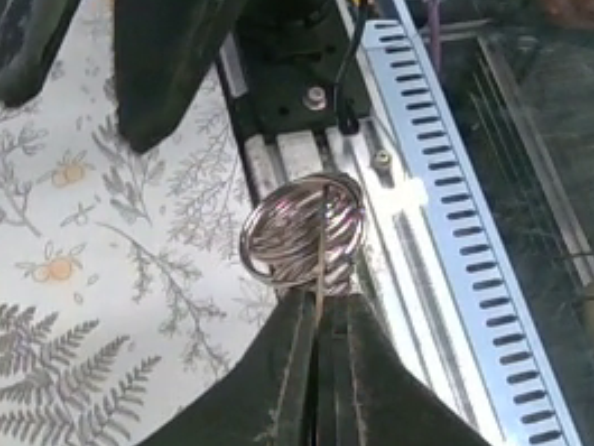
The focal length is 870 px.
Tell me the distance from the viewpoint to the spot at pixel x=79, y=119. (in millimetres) I'd say 507 mm.
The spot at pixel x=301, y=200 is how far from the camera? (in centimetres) 15.3 cm or so.
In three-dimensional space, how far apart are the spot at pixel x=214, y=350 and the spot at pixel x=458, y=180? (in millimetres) I'd say 177 mm.
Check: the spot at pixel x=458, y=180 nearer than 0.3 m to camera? No
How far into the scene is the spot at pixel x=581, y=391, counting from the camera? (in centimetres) 46.4 cm, roughly.
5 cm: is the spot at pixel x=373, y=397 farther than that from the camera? Yes
